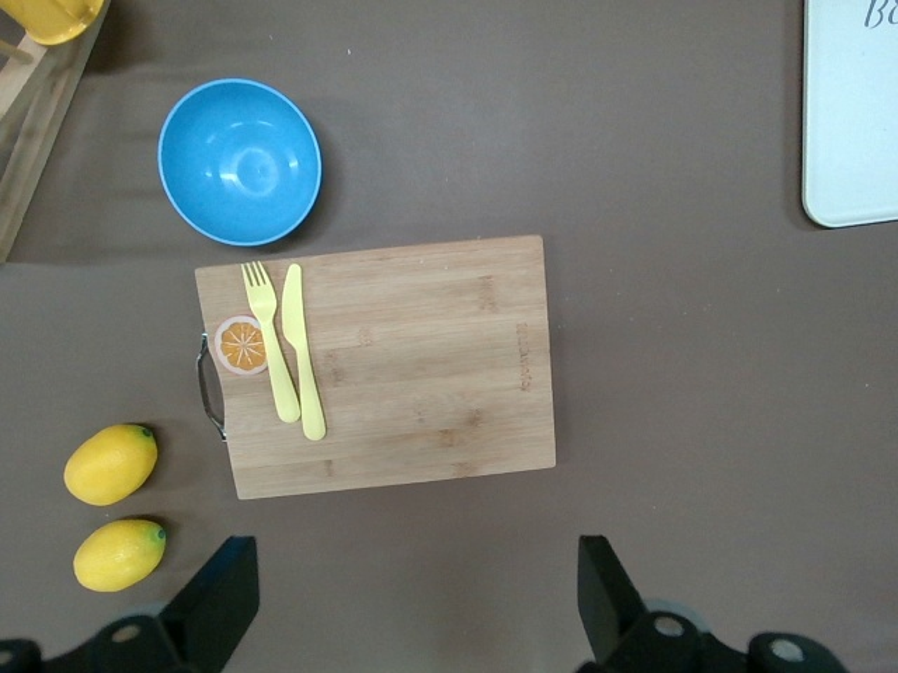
- If I wanted my jaws lined up with the yellow knife, how far would I slide sideways?
- left by 136 millimetres
- If I wanted my jaws lined up with the yellow fork, how far would I slide sideways?
- left by 165 millimetres
- If I wanted my jaws lined up with the blue bowl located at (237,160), how far would I slide sideways?
- left by 185 millimetres
- What distance along the pointing axis separates the jaws from the blue bowl?
- 341 millimetres
- find the forward offset of the wooden cutting board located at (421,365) from the fingertips along the approach axis
- 372 millimetres
- What is the projected distance from the fingertips to the yellow fork along the approach direction?
- 356 millimetres
- Say the depth of the yellow knife.
- 523 millimetres
- Would the jaws have to travel up or down in the wrist-cam image to be aimed directly at the yellow fork?
- up
